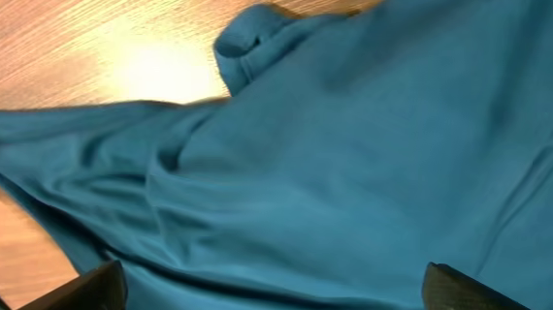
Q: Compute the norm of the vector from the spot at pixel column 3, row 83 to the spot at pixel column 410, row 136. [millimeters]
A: ~455 mm
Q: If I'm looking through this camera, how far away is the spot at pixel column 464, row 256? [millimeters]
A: ~279 mm
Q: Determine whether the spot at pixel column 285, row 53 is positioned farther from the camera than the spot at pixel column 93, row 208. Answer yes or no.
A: no
